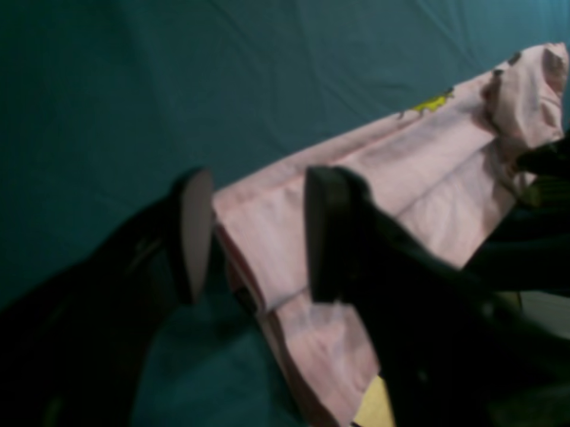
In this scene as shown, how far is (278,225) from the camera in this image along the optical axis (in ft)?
0.748

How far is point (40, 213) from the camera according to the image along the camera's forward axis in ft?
0.495

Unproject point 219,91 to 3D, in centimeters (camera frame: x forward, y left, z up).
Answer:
(21.0, 4.3, 8.0)

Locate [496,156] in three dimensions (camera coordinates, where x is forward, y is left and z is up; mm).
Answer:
(459, -290, 79)

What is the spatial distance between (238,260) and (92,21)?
15.5 cm

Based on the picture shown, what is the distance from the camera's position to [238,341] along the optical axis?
0.216m

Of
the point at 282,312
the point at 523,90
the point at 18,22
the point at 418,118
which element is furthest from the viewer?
the point at 523,90

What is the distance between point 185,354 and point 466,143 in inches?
15.21

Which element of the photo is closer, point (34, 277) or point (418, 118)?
point (34, 277)

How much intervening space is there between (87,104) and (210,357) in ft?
0.539

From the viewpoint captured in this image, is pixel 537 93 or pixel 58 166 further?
pixel 537 93

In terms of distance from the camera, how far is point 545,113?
20.73 inches

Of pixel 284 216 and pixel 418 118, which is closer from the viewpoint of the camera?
pixel 284 216

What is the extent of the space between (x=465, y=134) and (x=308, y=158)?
0.831 ft

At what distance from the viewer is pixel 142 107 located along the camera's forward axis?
0.594ft

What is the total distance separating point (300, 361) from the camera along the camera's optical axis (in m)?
0.234

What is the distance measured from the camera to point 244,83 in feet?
0.728

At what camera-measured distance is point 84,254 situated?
0.162 metres

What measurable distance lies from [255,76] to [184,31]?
0.054 meters

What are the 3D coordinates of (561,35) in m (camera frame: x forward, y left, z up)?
(0.669, -0.556, 0.357)

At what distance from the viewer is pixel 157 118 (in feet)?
0.609

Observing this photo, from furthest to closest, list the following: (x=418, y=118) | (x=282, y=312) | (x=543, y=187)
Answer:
(x=543, y=187) > (x=418, y=118) > (x=282, y=312)

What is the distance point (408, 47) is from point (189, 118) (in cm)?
26.3
